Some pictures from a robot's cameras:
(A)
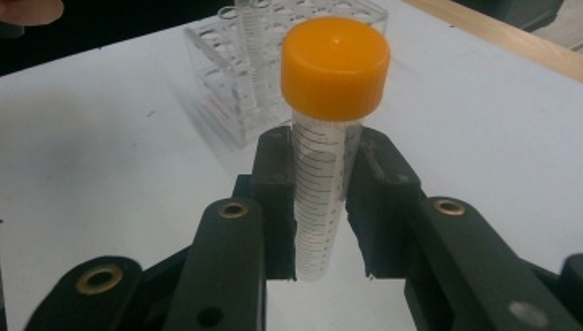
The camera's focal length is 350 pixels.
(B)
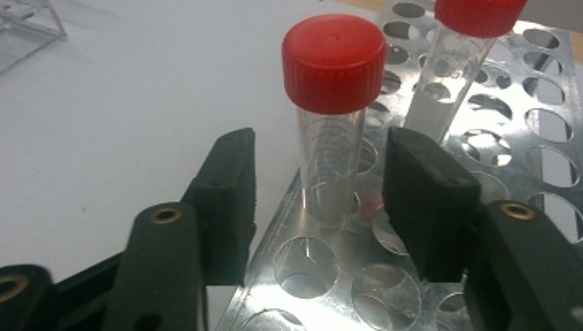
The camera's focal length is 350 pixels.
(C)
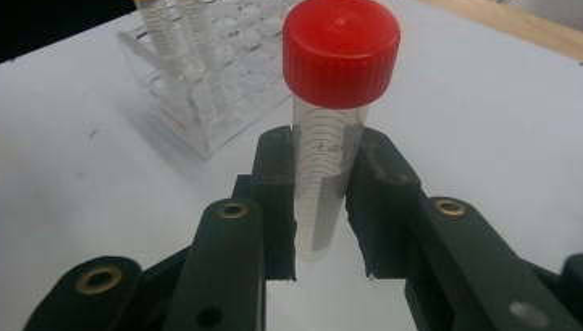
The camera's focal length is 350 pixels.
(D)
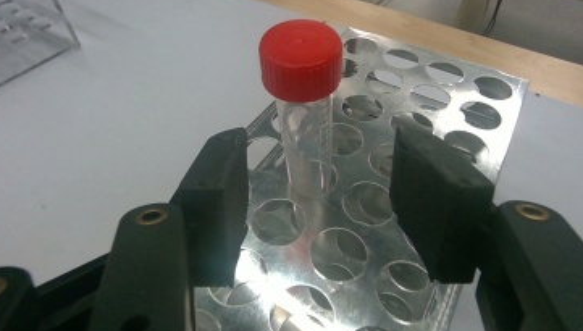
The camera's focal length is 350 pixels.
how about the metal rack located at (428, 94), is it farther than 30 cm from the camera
Nope.
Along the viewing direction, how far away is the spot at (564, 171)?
23.0 cm.
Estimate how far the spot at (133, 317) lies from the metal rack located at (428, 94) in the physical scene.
15.7 cm.
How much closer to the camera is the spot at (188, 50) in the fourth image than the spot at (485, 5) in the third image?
10.9 cm.
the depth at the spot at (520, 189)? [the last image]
22.2 cm.
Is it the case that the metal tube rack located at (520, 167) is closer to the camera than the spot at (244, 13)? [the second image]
Yep.
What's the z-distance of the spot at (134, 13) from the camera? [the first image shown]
66.5 cm.
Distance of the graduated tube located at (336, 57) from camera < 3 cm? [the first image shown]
Nope.
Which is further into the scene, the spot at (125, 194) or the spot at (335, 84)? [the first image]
The spot at (125, 194).
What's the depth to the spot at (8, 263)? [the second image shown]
17.4 cm.
